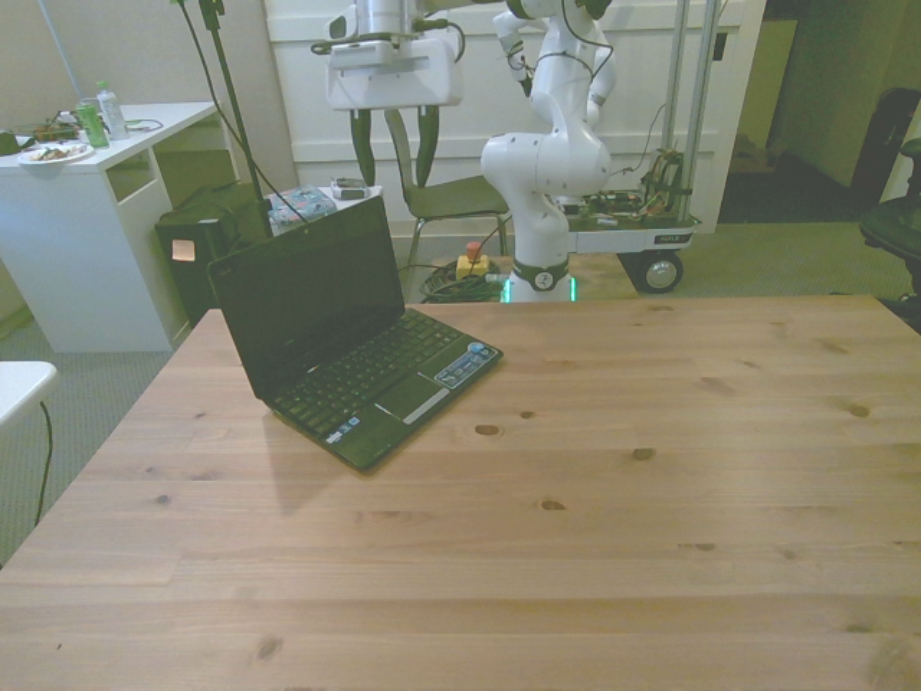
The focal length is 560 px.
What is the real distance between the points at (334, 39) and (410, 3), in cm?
11.4
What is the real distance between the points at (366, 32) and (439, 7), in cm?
13.5
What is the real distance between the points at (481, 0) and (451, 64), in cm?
12.2
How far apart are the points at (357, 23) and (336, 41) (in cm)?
4.9
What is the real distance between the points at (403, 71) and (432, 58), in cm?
4.4
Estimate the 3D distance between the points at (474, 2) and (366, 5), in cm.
14.5
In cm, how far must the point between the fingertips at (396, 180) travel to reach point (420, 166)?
5.3
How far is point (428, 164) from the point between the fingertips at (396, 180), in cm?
5.5
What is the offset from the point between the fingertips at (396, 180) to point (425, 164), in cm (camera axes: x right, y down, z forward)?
4.1, -1.0, -3.4
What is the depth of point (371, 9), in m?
0.663
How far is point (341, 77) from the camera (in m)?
0.741
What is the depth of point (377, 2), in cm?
65.8
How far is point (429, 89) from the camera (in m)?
0.682
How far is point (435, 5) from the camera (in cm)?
74.3
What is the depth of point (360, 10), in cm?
67.4
